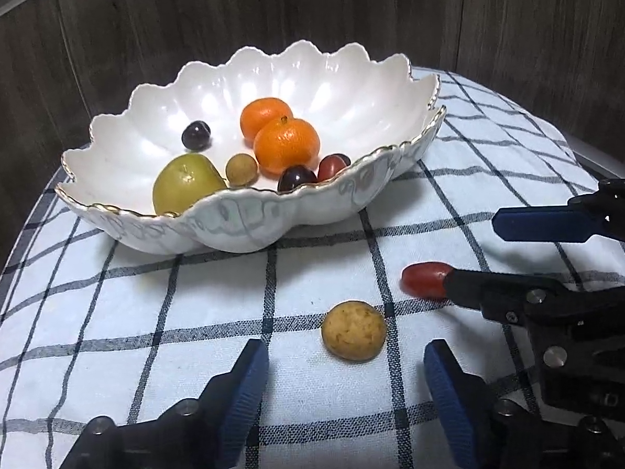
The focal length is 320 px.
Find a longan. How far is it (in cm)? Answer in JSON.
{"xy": [353, 329], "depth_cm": 12.8}
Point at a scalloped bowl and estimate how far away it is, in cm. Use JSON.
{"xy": [297, 64], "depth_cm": 28.6}
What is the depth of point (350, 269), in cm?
17.6
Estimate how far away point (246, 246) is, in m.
0.148
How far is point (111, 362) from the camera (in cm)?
13.5
